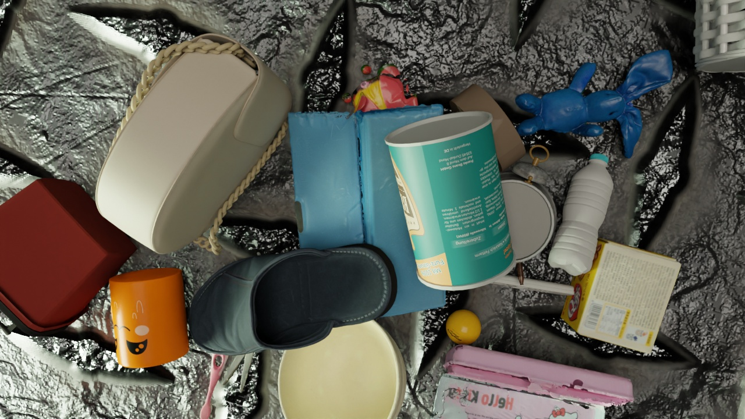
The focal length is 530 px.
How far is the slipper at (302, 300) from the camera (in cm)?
57.1
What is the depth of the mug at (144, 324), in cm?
62.4
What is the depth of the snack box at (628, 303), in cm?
59.2
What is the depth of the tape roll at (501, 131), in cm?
56.7
